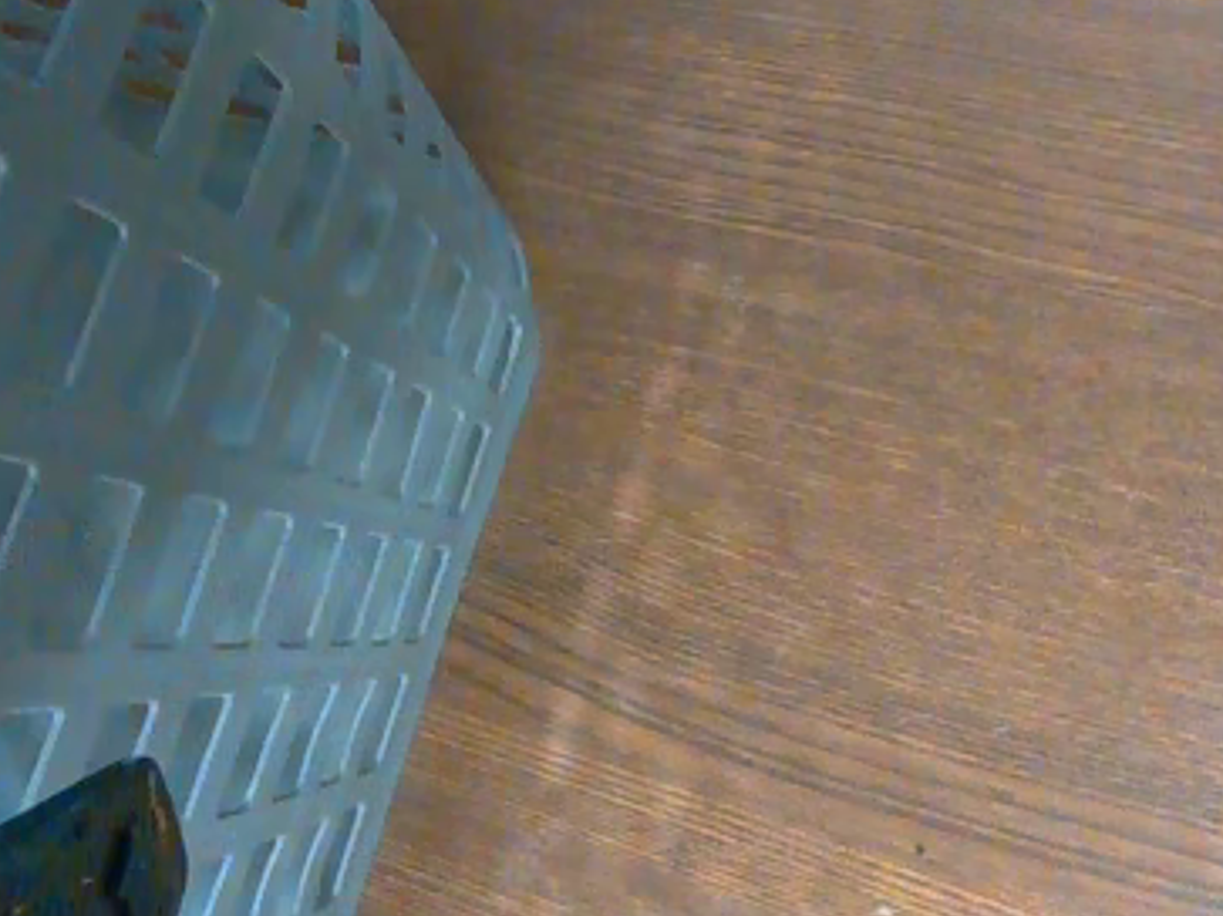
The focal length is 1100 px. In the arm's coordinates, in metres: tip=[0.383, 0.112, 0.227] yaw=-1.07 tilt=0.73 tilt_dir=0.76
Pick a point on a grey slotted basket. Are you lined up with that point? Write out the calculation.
Grey slotted basket: at (89, 311)
Going straight down, the gripper lands at: (900, 738)
Offset right in the picture ≈ -0.100 m
Offset up in the picture ≈ 0.064 m
Picture right, in the arm's axes = (cos(yaw), sin(yaw)) = (cos(-1.07), sin(-1.07)) = (0.480, -0.877)
Picture up, in the arm's axes = (-sin(yaw), cos(yaw)) = (0.877, 0.480)
Move = offset right · picture right + offset up · picture up = -0.100 · (0.480, -0.877) + 0.064 · (0.877, 0.480) = (0.008, 0.118) m
Target = tip + move = (0.383, 0.112) + (0.008, 0.118) = (0.391, 0.230) m
Distance to move = √(0.008² + 0.118²) = 0.118 m
Lined up (within 0.02 m)? 0.118 ≥ 0.02, so no
